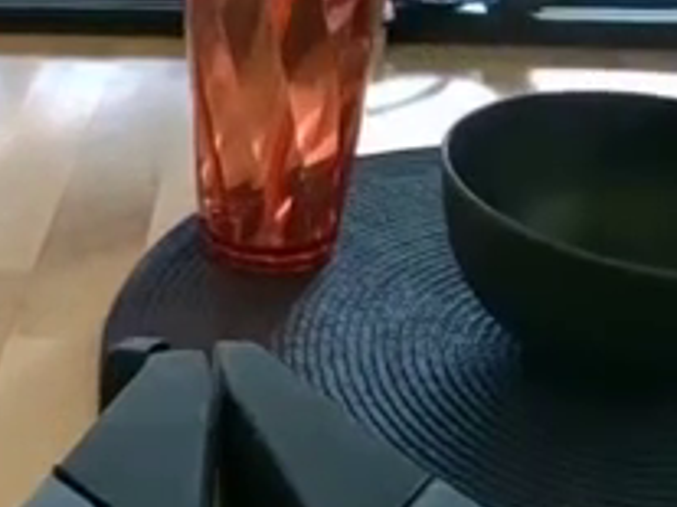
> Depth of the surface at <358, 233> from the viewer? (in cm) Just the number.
51.2
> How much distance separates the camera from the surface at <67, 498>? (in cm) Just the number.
6.9
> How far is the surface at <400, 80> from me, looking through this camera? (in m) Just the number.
0.690
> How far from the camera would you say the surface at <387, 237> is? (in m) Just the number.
0.511
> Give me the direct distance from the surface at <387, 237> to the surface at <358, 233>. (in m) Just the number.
0.013
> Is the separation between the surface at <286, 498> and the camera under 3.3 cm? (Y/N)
N
